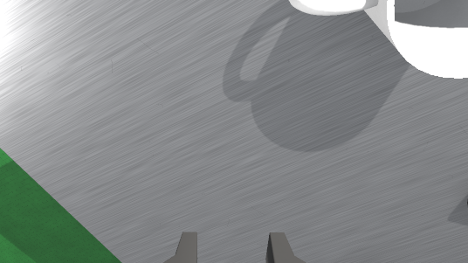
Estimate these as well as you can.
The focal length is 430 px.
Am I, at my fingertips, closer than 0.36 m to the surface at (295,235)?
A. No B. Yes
B. Yes

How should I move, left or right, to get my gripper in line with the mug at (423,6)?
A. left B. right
B. right

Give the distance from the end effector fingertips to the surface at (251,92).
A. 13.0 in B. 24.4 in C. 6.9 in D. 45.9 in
C. 6.9 in

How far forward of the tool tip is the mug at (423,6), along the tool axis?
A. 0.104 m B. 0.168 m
B. 0.168 m

